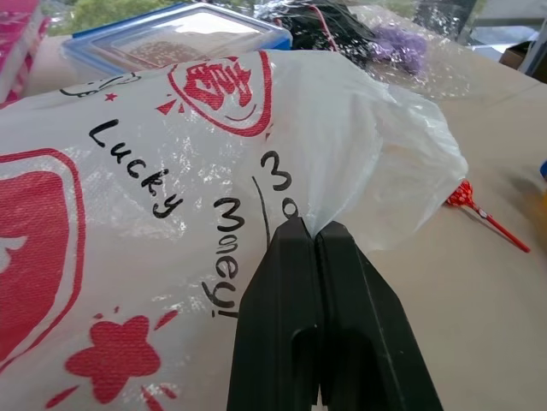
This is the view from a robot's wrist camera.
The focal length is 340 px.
- Looking at this photo, what's the depth of point 186,28? Report lengths in metres. Leave out the unit.
= 0.338
- Estimate, in the real 3D scene, the distance from point 40,233 to point 108,118. Report lengths in metres. Leave out the unit.
= 0.053
- Verify: point 151,381 has smaller depth from the camera than point 198,228.
= Yes
- Less than 0.2 metres between the lens and point 40,233?
= Yes
- i need the depth for point 108,118
Report lengths in metres. Leave out the unit.
= 0.138
- How far is point 151,381 located from point 186,28? Report lengths in metres. Leave out the unit.
= 0.342
- Is point 73,265 less than 0.04 metres from the camera?
= No
